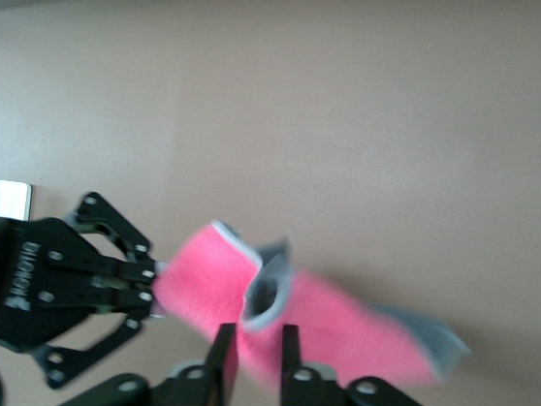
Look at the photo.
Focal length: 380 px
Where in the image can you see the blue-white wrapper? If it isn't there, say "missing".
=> missing
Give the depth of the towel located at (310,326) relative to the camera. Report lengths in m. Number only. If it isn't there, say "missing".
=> 0.201
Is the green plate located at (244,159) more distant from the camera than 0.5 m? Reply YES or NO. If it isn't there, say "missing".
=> missing
